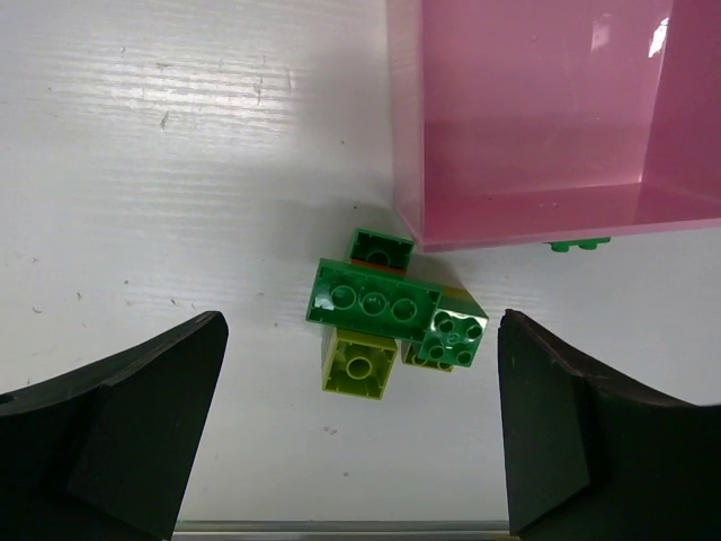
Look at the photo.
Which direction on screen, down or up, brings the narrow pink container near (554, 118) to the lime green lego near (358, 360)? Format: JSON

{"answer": "down"}

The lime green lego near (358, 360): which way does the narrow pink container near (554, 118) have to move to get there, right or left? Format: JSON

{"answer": "left"}

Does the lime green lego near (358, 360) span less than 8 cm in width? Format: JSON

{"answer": true}

